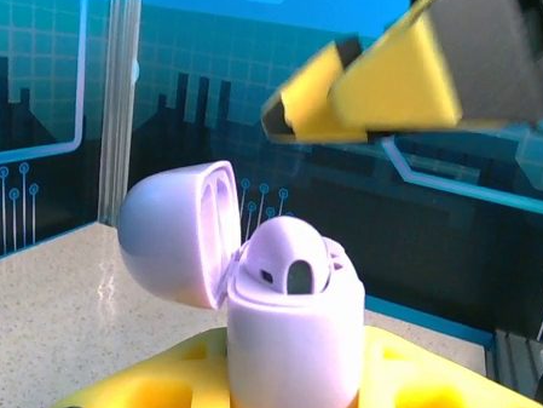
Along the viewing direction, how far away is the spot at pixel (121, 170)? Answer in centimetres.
The camera is 91.5 centimetres from the spot at pixel (121, 170).
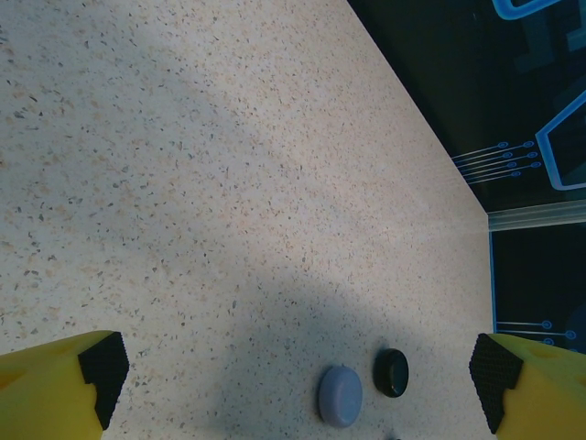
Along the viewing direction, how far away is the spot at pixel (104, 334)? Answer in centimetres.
The camera is 8.6 centimetres from the spot at pixel (104, 334).
